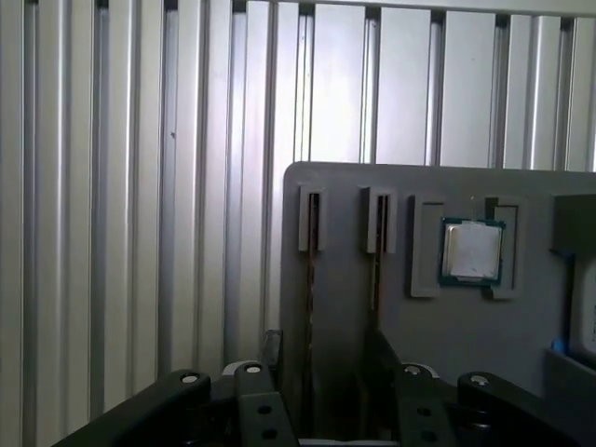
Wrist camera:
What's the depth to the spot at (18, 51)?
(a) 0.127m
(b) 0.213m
b
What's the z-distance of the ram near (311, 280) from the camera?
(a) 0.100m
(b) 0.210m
b
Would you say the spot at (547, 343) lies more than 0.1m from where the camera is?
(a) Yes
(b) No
a
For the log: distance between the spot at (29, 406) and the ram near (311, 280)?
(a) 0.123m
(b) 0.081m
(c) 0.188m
c
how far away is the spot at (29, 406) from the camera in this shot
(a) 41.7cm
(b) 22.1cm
b
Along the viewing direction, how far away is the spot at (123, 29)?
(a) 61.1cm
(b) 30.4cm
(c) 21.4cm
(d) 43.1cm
c
